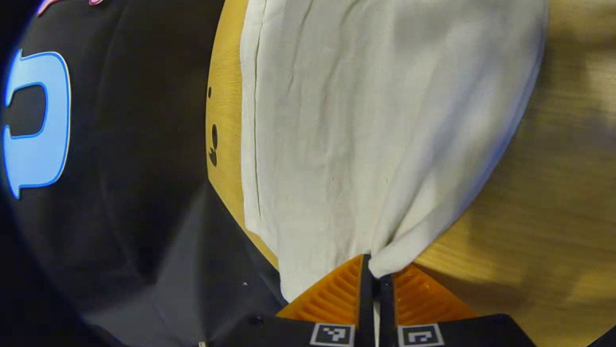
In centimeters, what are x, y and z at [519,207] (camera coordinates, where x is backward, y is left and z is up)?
(-7.1, -7.7, -1.8)

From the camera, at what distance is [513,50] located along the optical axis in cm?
5.7

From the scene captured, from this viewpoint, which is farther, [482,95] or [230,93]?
[230,93]

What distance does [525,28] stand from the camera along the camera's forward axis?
0.049 m

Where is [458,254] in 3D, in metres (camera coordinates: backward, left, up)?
(-0.099, -0.066, -0.046)

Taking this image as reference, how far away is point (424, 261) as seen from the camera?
11.6 centimetres

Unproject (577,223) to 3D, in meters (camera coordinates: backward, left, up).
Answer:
(-0.051, -0.091, -0.026)

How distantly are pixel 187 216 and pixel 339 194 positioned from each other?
0.605m

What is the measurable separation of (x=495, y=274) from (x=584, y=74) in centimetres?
10.1

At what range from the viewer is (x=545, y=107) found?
5.5cm

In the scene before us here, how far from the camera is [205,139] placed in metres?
0.661

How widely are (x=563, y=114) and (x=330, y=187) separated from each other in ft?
0.459

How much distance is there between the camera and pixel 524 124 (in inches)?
2.52

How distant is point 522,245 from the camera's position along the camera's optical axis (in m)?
0.071

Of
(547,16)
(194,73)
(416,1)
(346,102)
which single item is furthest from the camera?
(194,73)

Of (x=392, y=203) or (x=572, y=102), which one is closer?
(x=572, y=102)

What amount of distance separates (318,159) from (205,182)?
602 millimetres

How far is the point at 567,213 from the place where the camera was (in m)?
0.054

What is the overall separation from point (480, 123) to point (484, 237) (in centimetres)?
5.6

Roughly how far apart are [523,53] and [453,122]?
0.041 m

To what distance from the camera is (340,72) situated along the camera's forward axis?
14.2cm

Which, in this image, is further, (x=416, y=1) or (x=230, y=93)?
(x=230, y=93)

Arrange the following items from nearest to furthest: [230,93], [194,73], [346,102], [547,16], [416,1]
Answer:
[547,16] < [416,1] < [346,102] < [230,93] < [194,73]
